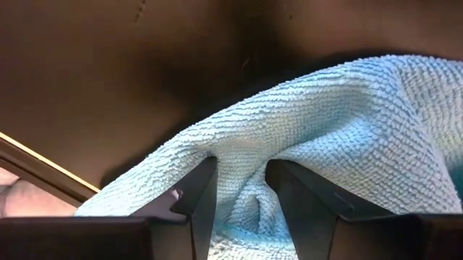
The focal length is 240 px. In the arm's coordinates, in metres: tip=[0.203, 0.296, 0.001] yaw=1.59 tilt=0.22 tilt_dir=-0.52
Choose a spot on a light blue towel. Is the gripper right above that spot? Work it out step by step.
Light blue towel: pixel (340, 123)
Going straight down, the gripper lands at: (253, 169)
Error right in the image ≈ 0.032 m
Error up in the image ≈ 0.028 m
Image right, in the arm's axes = (cos(yaw), sin(yaw)) = (cos(1.59), sin(1.59)) = (-0.019, 1.000)
Image up, in the arm's axes = (-sin(yaw), cos(yaw)) = (-1.000, -0.019)
Move = error right * image right + error up * image up = 0.032 * (-0.019, 1.000) + 0.028 * (-1.000, -0.019) = (-0.029, 0.031) m
New position = tip + move = (0.203, 0.296) + (-0.029, 0.031) = (0.174, 0.327) m
Length of the move = sqrt((-0.029)^2 + 0.031^2) = 0.042 m
Lined up (within 0.02 m)? 0.042 >= 0.02, so no
